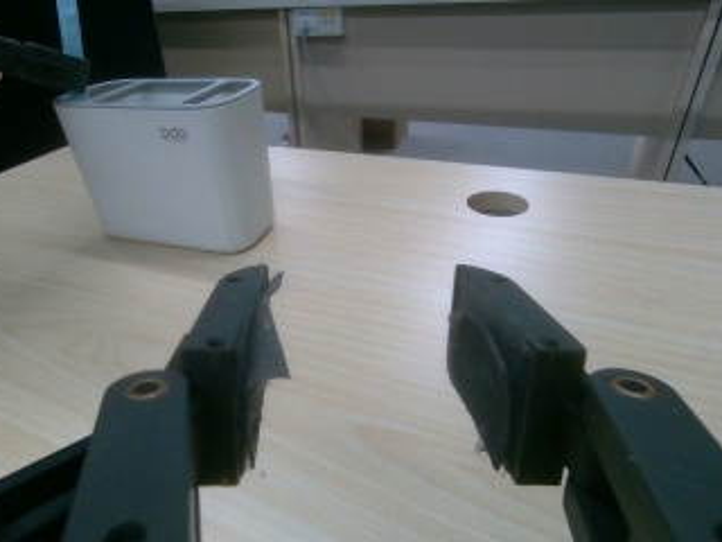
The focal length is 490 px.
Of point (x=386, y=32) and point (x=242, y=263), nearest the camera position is point (x=242, y=263).
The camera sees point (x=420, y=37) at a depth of 1.60 m.
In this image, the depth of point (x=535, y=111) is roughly 1.62 m.
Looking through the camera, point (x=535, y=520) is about 0.19 m away.
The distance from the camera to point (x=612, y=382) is 0.07 m.
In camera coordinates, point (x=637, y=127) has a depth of 1.51 m.
